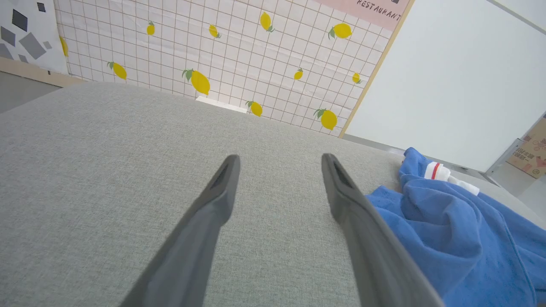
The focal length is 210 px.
In this photo, of the spot at 254,35 and the spot at 374,125, the more distant one is the spot at 374,125.
By my estimate, the spot at 187,227 is 6.6 cm from the camera.
The 3D distance between the spot at 254,35 and the spot at 187,227 comes to 83.3 cm.
The depth of the spot at 430,260 is 19.2 cm.
Measured point to point, the spot at 430,260 and the spot at 306,96 are 77.4 cm apart.
Between the spot at 306,96 and the spot at 275,189, the one that comes first in depth is the spot at 275,189.
